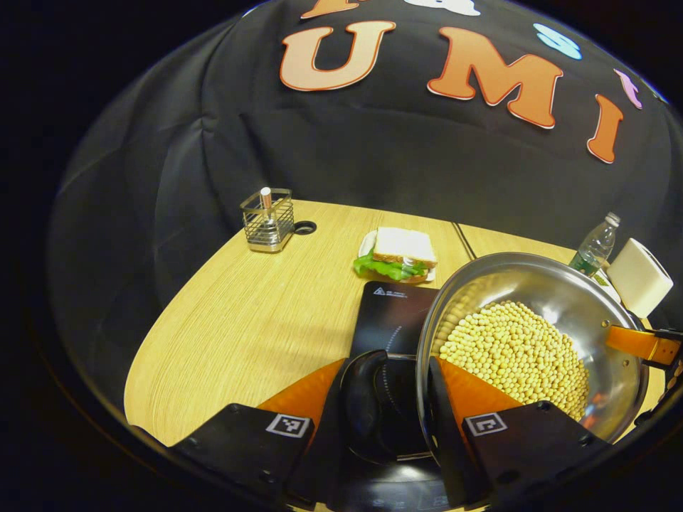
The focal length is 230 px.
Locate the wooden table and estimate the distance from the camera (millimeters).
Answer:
(249, 334), 272 millimeters

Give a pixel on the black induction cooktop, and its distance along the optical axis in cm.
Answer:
(391, 313), 26.4 cm

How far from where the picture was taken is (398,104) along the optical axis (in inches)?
17.04

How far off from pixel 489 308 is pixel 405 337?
101 mm

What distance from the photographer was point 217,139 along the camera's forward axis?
0.56 meters

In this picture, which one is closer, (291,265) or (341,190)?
(291,265)

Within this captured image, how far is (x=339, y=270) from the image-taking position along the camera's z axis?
399 millimetres

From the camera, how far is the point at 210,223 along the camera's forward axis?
66.4cm

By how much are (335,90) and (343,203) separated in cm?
39.0

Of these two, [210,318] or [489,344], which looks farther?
[210,318]

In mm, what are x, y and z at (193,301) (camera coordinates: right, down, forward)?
(-248, 80, 309)

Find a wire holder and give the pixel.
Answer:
(269, 220)

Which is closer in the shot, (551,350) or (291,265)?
(551,350)

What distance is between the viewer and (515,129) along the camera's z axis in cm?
37.0

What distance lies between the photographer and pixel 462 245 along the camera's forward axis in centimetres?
48.2

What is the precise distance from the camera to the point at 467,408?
66 millimetres

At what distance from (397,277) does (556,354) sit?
0.866ft

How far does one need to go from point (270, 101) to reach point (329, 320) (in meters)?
0.69

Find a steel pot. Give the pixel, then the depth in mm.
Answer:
(555, 299), 179 mm

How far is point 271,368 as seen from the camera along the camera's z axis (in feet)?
0.76

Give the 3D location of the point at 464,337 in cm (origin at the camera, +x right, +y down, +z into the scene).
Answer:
(11.1, 8.7, 17.6)

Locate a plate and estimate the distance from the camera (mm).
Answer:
[366, 244], 460 mm
